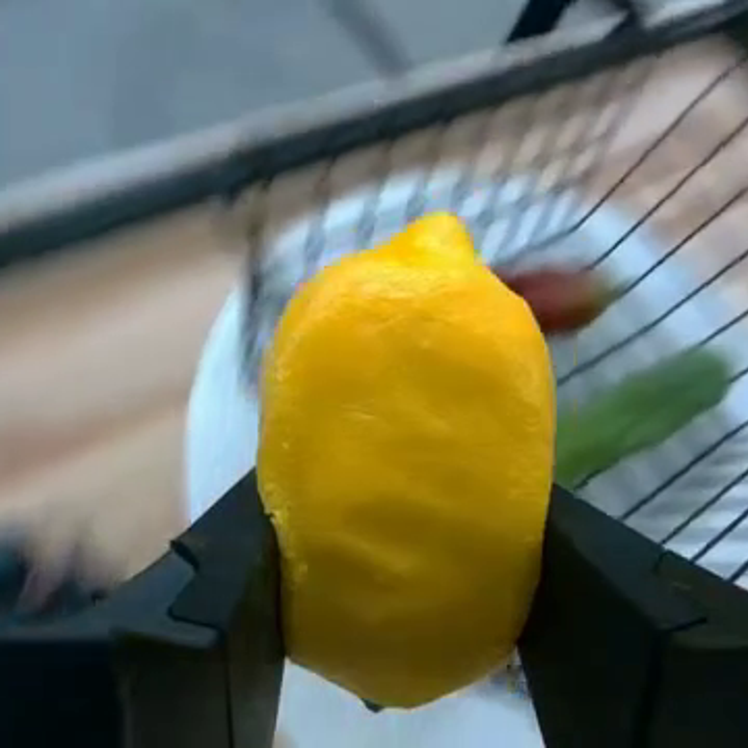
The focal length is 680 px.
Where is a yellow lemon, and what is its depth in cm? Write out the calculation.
Location: (404, 418)
Edges: (261, 445), (551, 473)
Apparent size = sqrt((551 - 261)^2 + (473 - 445)^2) = 291 px
Physical size: about 3.6 cm
Depth = focal length * physical size / apparent size = 680 * 3.6 / 291 = 8.4 cm
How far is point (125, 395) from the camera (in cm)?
30.8
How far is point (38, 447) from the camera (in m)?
0.288
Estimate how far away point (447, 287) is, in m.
0.079
